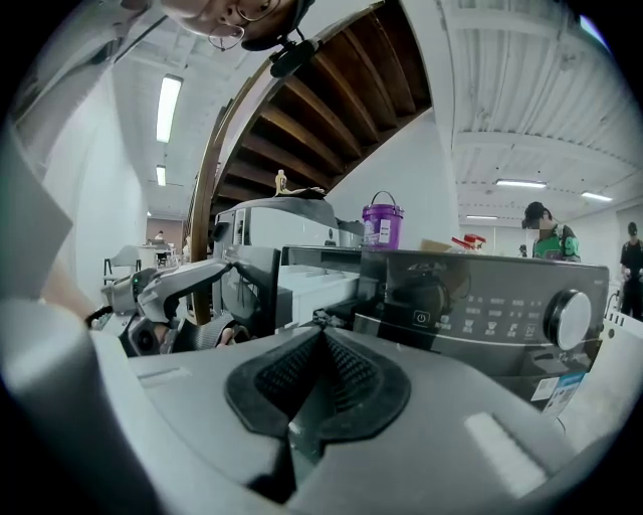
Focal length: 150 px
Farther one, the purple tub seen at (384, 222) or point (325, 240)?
point (325, 240)
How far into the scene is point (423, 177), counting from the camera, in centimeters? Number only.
131.6
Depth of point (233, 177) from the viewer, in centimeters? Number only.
125.4
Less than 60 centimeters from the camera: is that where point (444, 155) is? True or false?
False.
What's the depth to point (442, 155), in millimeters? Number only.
1194
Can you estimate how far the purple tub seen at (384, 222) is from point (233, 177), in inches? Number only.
57.3
